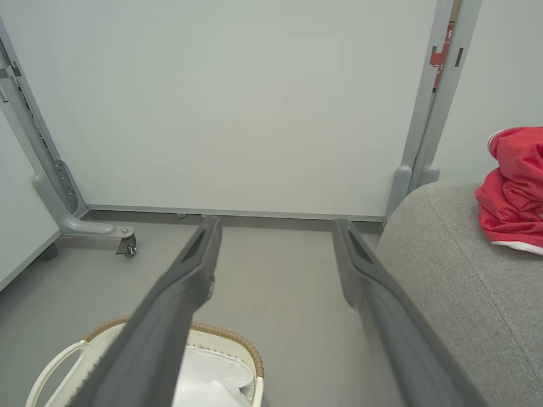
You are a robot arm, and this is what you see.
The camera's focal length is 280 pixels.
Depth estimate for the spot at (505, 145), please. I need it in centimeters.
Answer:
30 cm
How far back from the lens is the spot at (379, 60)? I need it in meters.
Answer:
0.59 m
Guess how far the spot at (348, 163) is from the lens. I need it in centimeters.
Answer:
72 cm
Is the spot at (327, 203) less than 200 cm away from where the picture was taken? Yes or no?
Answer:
yes
